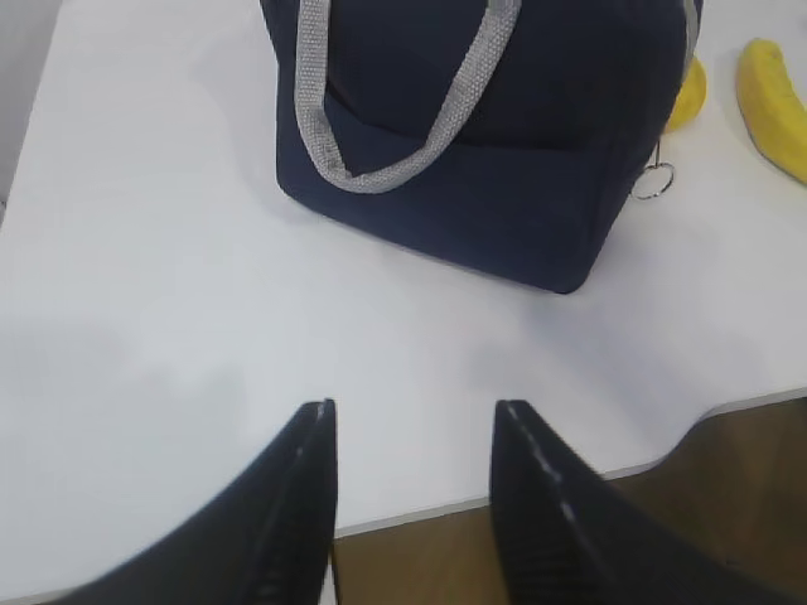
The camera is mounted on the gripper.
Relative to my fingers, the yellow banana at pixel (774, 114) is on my right.
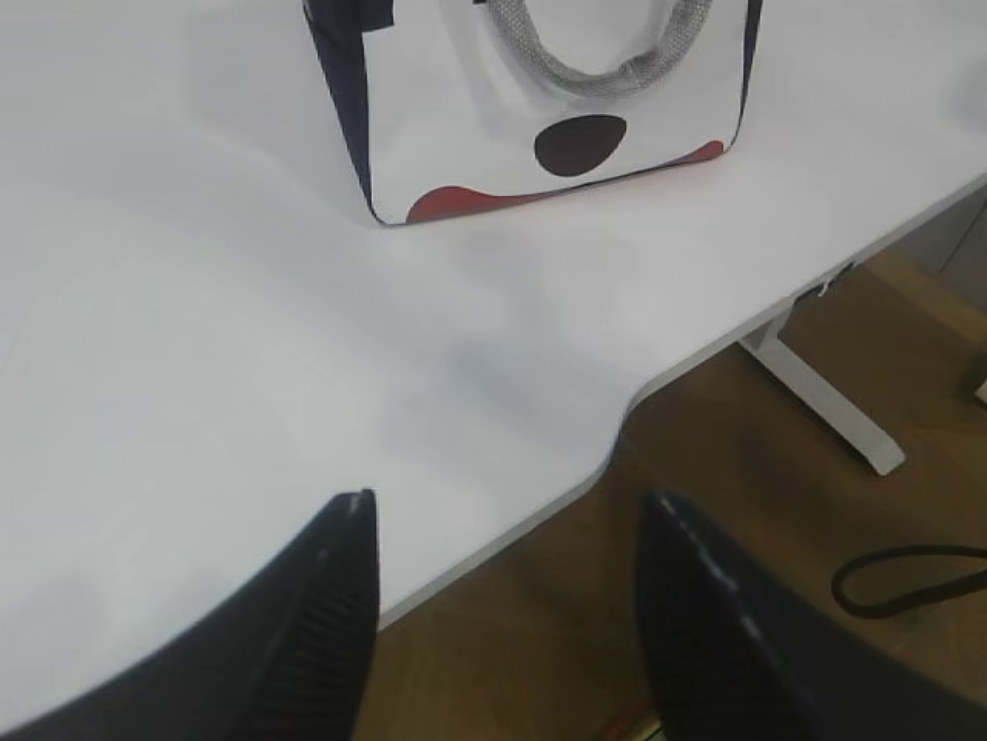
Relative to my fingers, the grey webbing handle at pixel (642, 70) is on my right.
